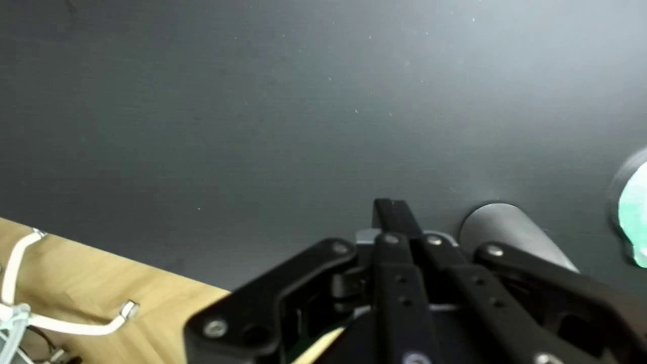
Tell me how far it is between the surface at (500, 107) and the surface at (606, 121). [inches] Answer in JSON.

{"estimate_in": 5.1}

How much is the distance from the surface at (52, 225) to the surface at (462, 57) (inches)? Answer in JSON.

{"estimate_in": 26.8}

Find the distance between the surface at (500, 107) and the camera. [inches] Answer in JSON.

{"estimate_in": 18.7}

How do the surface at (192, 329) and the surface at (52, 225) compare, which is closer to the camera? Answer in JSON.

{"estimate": "surface at (192, 329)"}

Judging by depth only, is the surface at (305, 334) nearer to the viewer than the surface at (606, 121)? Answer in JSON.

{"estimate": true}

